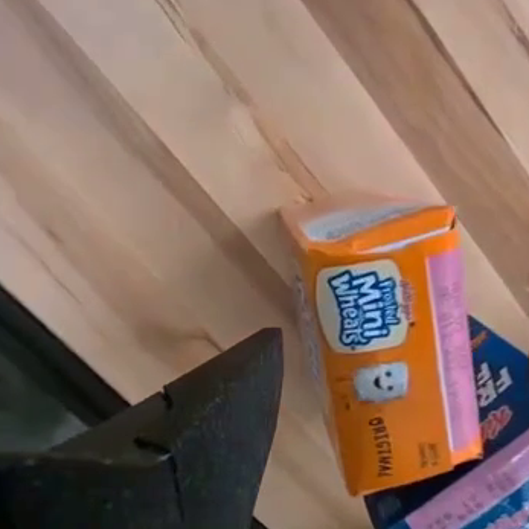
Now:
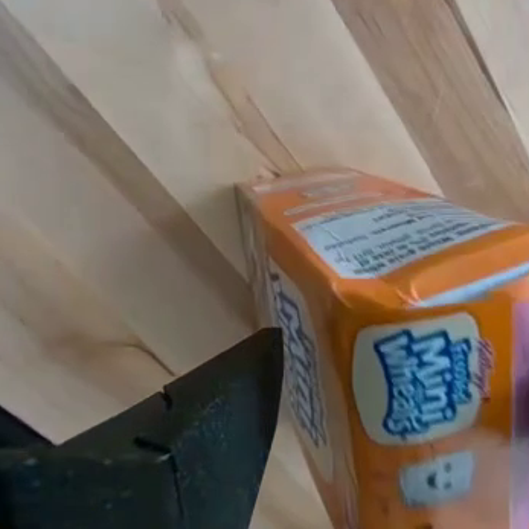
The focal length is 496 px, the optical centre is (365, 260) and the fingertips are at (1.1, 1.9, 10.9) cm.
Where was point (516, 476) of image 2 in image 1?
[448, 389]
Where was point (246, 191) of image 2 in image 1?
[281, 211]
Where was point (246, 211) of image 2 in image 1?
[283, 227]
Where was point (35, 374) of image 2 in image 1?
[134, 360]
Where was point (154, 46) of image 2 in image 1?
[218, 111]
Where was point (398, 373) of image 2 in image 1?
[345, 300]
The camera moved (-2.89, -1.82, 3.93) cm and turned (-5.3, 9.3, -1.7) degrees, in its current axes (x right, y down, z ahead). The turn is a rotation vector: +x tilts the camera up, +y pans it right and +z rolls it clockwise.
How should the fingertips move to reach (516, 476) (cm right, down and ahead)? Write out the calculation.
Same point in image 1: (448, 389)
Lens distortion: small
With the camera's turn undone = (448, 389) rotated by (5.3, -9.3, 1.7) degrees = (363, 341)
Parallax in x = 363 - 516 = -153 px
Pixels from centre = 363 - 365 = -2 px
Depth = (focal length * move right - pixels from centre * move ahead) / parallax = (496 * (-2.89) - (-2) * 3.93) / (-153) = (-1433.44 - (-7.86)) / (-153) = -1425.58 / (-153) = 9.3 cm
Right of the camera = (x - centre x) * depth / focal length = (516 - 365) * 9.3 / 496 = 2.8 cm
Down from the camera = (y - centre y) * depth / focal length = (476 - 260) * 9.3 / 496 = 4.1 cm
Offset = (right, down, depth) - fingertips = (2.8, 4.1, 9.3) - (1.1, 1.9, 10.9) = (1.7, 2.2, -1.6) cm
If I closed now, would that point be between the fingertips? maybe
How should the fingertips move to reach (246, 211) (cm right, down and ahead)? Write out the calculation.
Same point in image 1: (283, 227)
Lens distortion: small
With the camera's turn undone = (283, 227) rotated by (5.3, -9.3, 1.7) degrees = (198, 174)
Parallax in x = 198 - 246 = -48 px
Pixels from centre = 198 - 365 = -167 px
Depth = (focal length * move right - pixels from centre * move ahead) / parallax = (496 * (-2.89) - (-167) * 3.93) / (-48) = (-1433.44 - (-656.31)) / (-48) = -777.13 / (-48) = 16.2 cm
Right of the camera = (x - centre x) * depth / focal length = (246 - 365) * 16.2 / 496 = -3.9 cm
Down from the camera = (y - centre y) * depth / focal length = (211 - 260) * 16.2 / 496 = -1.6 cm
Offset = (right, down, depth) - fingertips = (-3.9, -1.6, 16.2) - (1.1, 1.9, 10.9) = (-5.0, -3.5, 5.3) cm
If I closed now, would that point be between the fingertips? no
